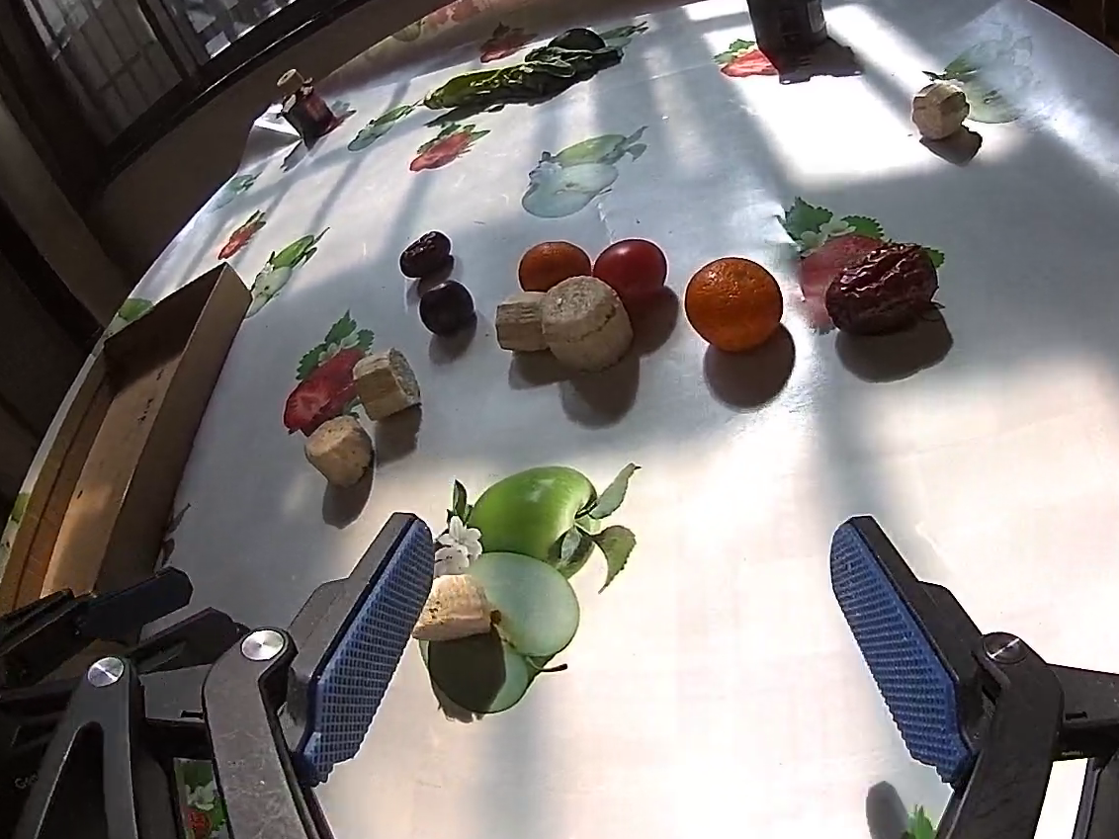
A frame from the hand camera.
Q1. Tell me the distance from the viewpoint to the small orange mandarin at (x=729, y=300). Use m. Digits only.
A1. 0.209

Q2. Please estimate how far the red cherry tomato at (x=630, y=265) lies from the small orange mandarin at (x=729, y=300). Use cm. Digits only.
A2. 5.3

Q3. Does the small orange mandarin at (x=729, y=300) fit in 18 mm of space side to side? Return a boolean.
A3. False

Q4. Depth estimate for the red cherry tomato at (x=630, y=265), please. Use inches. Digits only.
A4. 9.7

